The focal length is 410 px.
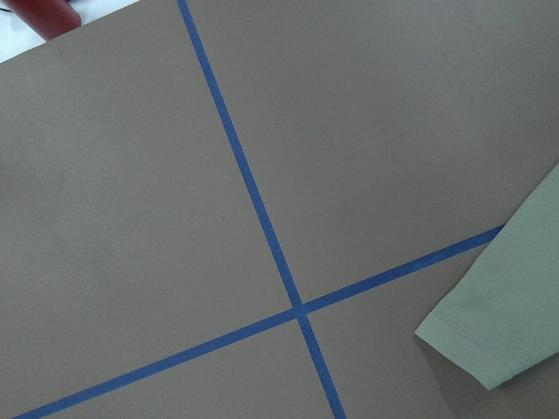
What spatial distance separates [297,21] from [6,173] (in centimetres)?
36.3

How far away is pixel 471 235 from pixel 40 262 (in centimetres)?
43.1

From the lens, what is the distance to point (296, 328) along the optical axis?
1.243 feet

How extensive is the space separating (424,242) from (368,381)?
13.7 centimetres

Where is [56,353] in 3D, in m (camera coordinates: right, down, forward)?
(-0.221, 0.141, 0.401)

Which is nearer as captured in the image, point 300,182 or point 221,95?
point 300,182

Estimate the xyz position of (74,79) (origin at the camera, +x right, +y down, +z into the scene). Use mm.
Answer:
(-235, -151, 464)

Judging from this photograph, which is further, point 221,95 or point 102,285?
point 221,95

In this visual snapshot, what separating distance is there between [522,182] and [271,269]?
0.823ft

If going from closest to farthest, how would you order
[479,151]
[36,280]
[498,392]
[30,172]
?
[498,392], [479,151], [36,280], [30,172]

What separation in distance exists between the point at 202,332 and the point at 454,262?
0.245 metres

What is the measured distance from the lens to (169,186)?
0.423 meters

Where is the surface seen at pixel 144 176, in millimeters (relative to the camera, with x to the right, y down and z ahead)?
(-143, -37, 429)

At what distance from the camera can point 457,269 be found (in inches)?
14.69

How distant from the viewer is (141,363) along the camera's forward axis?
39.0cm

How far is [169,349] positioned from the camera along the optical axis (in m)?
0.389

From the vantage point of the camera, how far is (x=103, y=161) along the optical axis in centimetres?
43.8

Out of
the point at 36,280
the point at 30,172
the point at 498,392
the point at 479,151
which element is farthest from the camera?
the point at 30,172

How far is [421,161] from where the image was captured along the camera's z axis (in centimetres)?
39.6

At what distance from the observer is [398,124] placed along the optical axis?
40.7cm

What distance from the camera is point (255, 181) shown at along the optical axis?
41.3 centimetres

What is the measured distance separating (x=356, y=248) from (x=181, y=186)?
0.189 m
